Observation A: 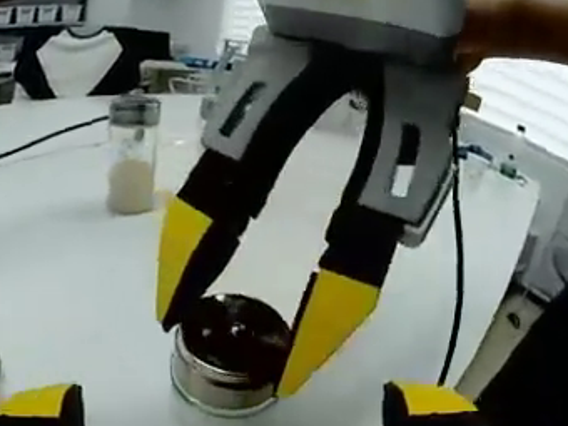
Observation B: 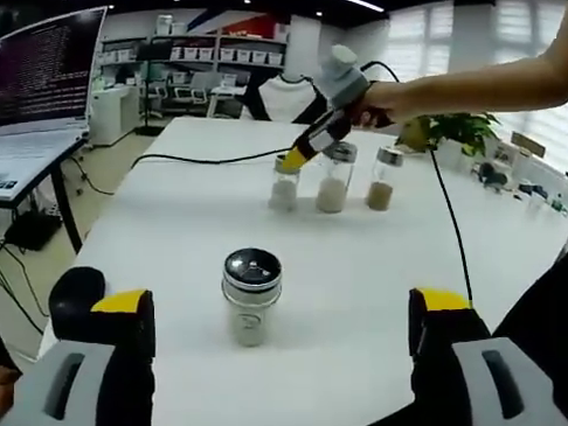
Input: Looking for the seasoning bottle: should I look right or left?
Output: Right
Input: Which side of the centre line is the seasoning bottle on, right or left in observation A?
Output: Left
